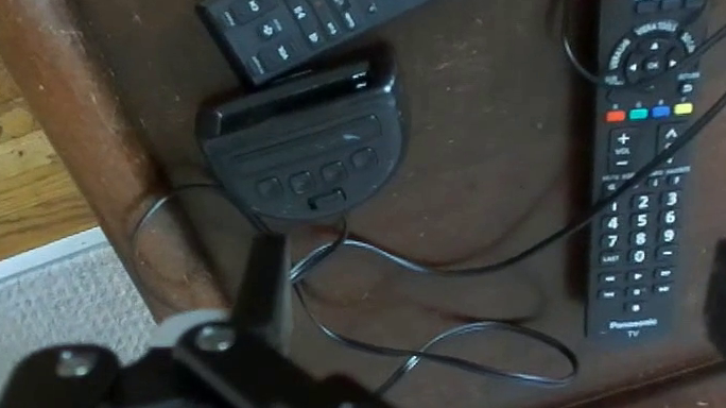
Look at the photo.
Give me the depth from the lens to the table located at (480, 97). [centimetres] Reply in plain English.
Measured from the camera, the table located at (480, 97) is 38.8 cm away.

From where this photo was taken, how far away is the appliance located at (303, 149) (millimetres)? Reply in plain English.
The range from the camera to the appliance located at (303, 149) is 351 mm.

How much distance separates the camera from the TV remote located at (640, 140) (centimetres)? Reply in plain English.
Relative to the camera, the TV remote located at (640, 140) sits at a depth of 37.3 cm.

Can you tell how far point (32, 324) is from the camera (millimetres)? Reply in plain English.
Point (32, 324) sits 1282 mm from the camera.

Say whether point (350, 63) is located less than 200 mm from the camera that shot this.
No

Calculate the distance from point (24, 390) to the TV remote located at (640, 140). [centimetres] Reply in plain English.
The Euclidean distance from point (24, 390) to the TV remote located at (640, 140) measures 32.9 cm.

